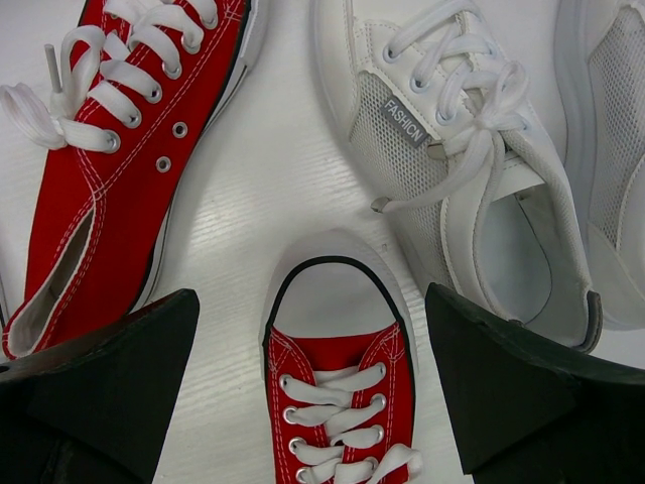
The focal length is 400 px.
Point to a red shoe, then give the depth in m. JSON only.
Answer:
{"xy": [338, 373], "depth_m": 0.206}

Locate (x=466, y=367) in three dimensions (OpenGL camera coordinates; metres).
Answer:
(0.039, -0.034, -0.109)

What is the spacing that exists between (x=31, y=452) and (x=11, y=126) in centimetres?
23.9

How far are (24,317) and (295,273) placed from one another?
12.3 cm

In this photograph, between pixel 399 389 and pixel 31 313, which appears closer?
pixel 31 313

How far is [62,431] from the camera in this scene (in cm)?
7.3

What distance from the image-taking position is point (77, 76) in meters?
0.158

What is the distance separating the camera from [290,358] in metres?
0.204

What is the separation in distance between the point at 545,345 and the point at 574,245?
11.4 cm

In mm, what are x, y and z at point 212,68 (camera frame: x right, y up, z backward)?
(-56, 89, -198)

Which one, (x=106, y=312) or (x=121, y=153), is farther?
(x=106, y=312)

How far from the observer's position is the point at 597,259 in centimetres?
20.5

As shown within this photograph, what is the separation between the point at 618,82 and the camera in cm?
19.6

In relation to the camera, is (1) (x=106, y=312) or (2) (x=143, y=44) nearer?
(2) (x=143, y=44)

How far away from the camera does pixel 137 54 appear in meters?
0.171

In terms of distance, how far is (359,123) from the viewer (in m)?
0.202

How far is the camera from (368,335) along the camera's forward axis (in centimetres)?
20.7

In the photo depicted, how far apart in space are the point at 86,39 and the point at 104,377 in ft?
0.419
